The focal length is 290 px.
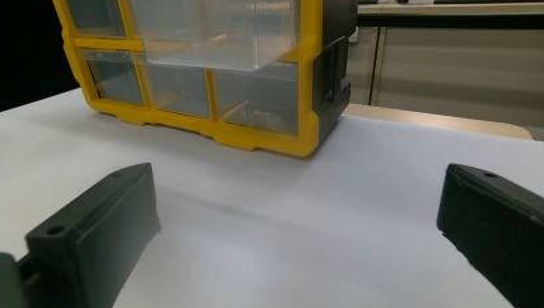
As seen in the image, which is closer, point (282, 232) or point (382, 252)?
point (382, 252)

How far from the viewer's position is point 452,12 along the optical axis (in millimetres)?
1014

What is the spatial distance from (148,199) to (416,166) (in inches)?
11.25

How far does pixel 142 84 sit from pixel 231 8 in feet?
0.808

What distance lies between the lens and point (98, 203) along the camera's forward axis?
66 mm

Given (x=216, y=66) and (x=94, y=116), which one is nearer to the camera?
(x=216, y=66)

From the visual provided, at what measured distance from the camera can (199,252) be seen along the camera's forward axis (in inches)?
8.44

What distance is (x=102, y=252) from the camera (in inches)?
2.50

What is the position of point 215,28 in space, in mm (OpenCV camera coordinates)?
(-43, -95, 219)

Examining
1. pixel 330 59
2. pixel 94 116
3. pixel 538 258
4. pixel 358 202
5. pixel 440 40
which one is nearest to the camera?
pixel 538 258

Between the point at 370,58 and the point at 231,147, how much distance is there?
125.8 centimetres

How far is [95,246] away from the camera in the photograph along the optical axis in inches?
2.40

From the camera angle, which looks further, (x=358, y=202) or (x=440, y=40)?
(x=440, y=40)

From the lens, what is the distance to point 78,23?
0.414 meters

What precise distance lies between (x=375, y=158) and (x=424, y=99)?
126.2cm

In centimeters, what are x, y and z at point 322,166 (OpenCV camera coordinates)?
(5.3, 1.3, 30.9)

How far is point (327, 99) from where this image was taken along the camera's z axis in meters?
0.332

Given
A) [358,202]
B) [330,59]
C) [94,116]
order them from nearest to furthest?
[358,202], [330,59], [94,116]

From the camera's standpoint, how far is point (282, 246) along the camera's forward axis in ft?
0.711

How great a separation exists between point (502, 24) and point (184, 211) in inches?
46.91

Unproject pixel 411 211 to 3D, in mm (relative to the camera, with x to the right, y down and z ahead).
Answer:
(117, 48, 242)

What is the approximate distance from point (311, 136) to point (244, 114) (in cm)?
9.2

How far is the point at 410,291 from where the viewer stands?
18.0 cm
